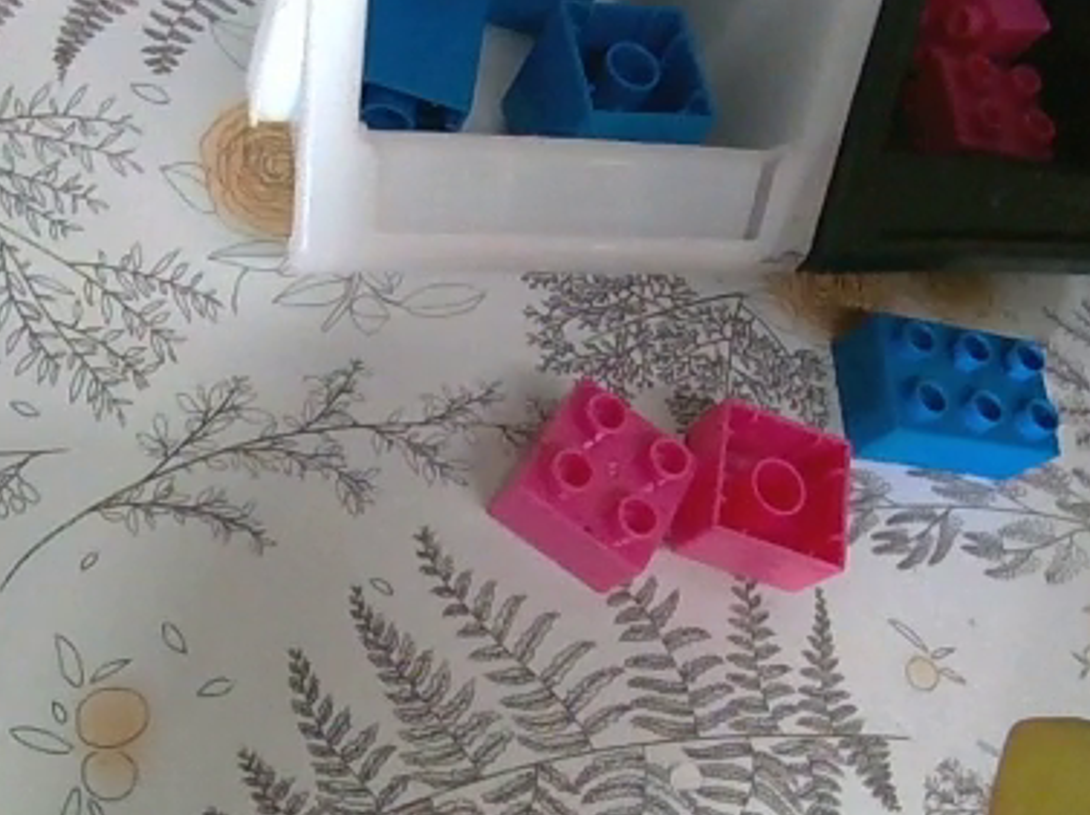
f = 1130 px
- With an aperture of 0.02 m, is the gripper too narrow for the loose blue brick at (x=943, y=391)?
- Yes
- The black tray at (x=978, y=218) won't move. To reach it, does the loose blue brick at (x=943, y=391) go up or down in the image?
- Up
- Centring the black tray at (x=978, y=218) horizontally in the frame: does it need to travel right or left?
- Left
